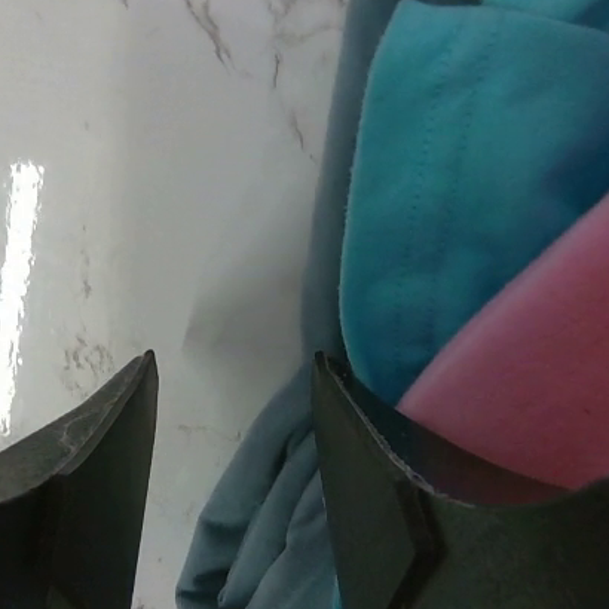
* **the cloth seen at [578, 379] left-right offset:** Right: 64 millimetres
